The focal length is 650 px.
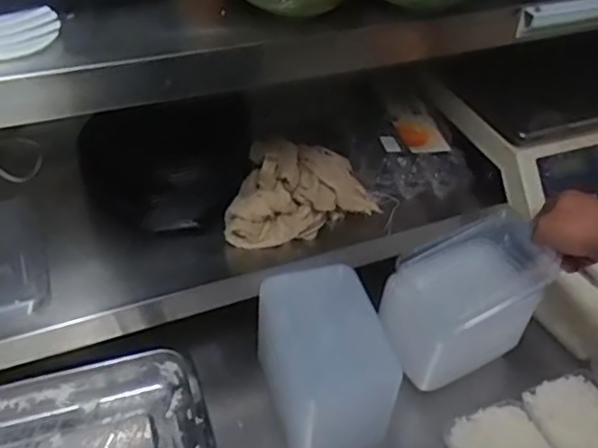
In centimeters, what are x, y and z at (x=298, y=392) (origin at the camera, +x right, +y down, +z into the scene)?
(-0.1, 18.4, 72.2)

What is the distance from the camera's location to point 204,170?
747mm

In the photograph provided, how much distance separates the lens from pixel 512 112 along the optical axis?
2.821 ft

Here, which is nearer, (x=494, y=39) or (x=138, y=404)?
(x=494, y=39)

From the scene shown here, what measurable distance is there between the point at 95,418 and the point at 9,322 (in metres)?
0.166

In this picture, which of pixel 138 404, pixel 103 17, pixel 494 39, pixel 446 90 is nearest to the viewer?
pixel 103 17

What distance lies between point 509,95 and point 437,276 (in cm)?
26.7

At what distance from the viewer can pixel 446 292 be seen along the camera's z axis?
0.771m

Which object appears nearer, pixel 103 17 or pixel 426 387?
pixel 103 17

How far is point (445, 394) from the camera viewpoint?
2.665 feet

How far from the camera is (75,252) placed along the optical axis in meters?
0.789

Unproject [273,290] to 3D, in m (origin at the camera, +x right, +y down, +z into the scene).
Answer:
(-0.029, 0.075, 0.741)

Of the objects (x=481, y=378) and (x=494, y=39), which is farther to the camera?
(x=481, y=378)

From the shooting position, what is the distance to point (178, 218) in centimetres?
74.4

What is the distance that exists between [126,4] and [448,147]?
43.9cm

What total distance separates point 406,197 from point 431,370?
0.216 m

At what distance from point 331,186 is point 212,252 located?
0.532 ft

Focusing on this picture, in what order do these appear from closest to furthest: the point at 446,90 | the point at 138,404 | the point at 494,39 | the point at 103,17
the point at 103,17 < the point at 494,39 < the point at 138,404 < the point at 446,90

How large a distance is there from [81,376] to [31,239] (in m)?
0.169

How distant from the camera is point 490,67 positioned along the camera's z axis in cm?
84.1

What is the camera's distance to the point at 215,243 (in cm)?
76.8

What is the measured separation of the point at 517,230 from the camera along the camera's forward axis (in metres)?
0.801

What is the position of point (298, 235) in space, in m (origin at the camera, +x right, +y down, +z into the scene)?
(-0.001, 0.014, 0.776)
